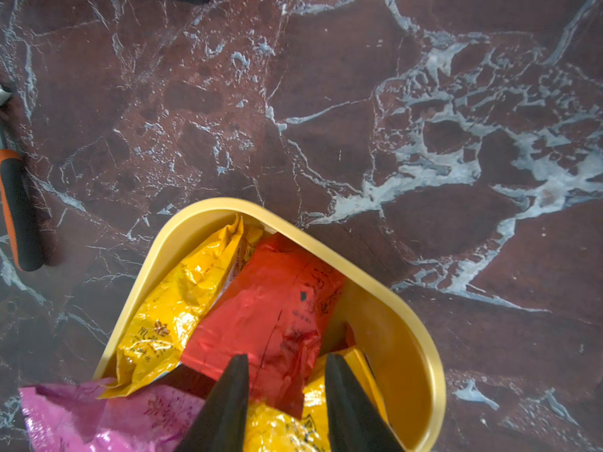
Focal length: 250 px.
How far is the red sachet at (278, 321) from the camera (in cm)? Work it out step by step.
True span: about 5.0 cm
Edge pixels: (222, 294), (321, 342)
Apparent span = sqrt((321 - 222)^2 + (342 - 294)^2) = 110 px
Distance from the camera = focal length * true span / apparent span = 250 * 5.0 / 110 = 11.4 cm
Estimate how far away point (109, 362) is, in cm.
15.5
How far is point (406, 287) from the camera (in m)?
0.173
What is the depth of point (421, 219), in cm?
16.9
